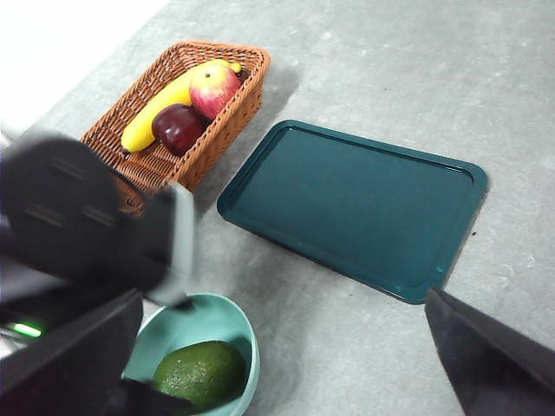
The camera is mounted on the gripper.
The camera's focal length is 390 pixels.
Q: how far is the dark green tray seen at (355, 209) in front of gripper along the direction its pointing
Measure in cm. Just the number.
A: 28.3
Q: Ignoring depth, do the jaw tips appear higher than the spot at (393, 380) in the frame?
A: yes
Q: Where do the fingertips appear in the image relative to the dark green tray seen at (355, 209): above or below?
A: below
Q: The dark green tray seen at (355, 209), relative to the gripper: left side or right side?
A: right
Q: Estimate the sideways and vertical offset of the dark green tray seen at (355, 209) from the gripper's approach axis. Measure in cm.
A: 7.6 right / 8.1 down
